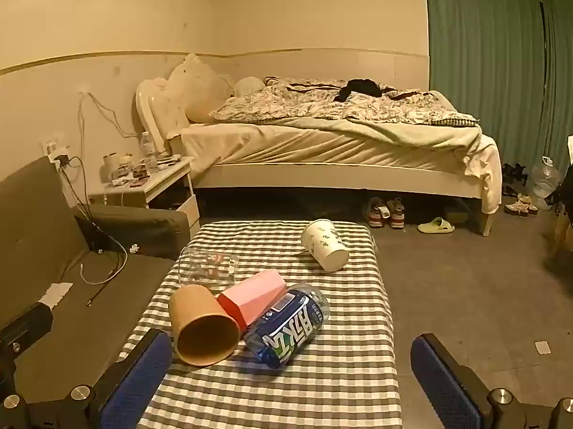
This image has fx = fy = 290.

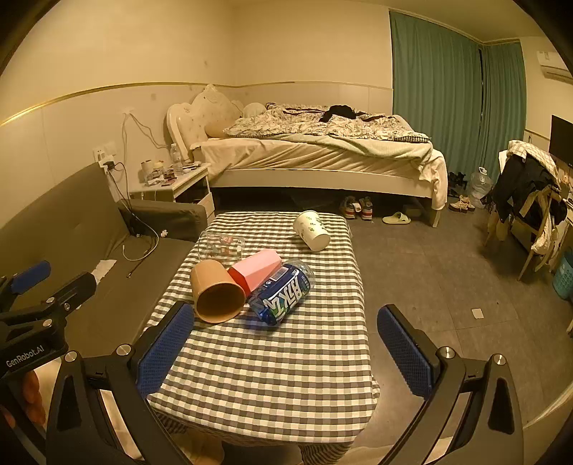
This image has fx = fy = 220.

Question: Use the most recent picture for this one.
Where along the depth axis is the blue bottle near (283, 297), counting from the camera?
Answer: 33.6 centimetres

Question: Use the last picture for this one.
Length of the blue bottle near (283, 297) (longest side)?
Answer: 12.3 centimetres

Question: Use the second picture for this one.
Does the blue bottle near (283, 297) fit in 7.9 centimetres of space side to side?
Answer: Yes

